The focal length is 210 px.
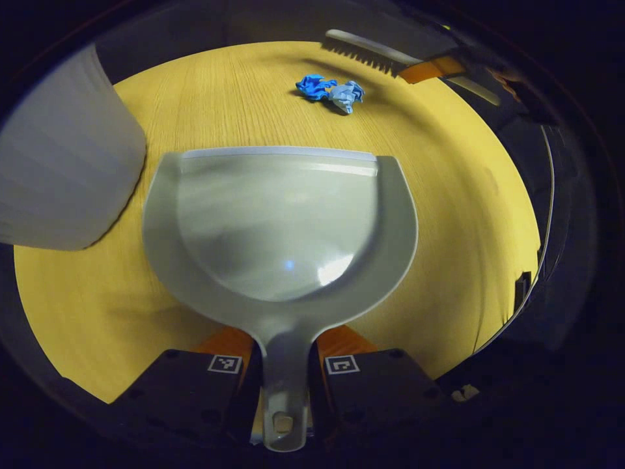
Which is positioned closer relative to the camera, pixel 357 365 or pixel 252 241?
pixel 357 365

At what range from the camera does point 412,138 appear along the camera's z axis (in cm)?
18.1

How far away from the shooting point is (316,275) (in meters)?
0.133

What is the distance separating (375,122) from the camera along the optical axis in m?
0.175

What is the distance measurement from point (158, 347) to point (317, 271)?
0.466 feet

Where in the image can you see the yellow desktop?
(83,305)

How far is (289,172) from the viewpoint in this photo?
13.8cm

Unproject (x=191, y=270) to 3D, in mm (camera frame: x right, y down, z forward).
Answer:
(-75, 26, 112)

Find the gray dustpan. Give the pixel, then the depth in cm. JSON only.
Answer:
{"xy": [278, 221], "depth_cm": 13.5}

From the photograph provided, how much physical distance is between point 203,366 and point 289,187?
12.7cm

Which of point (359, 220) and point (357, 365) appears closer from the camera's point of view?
point (357, 365)

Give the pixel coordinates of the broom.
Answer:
[365,55]

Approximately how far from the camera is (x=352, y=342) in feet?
0.298

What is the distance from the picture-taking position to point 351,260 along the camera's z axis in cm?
13.9

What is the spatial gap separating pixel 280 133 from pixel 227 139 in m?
0.044

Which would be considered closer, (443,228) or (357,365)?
(357,365)

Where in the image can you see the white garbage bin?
(58, 182)

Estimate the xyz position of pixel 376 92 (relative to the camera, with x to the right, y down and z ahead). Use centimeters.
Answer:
(8.5, -19.3, 18.7)

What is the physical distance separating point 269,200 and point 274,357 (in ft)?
0.356

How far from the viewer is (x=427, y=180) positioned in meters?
0.174

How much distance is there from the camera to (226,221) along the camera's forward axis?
0.128 m
